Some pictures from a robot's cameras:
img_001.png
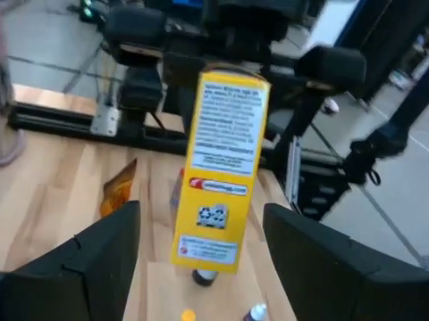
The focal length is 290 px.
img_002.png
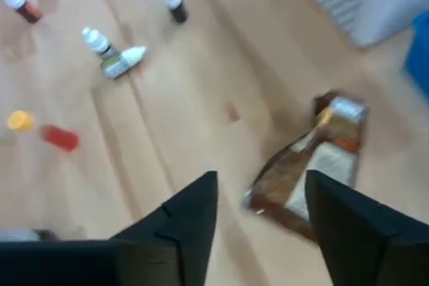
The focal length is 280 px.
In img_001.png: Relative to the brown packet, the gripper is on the right.
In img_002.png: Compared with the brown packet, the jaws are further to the left in the image.
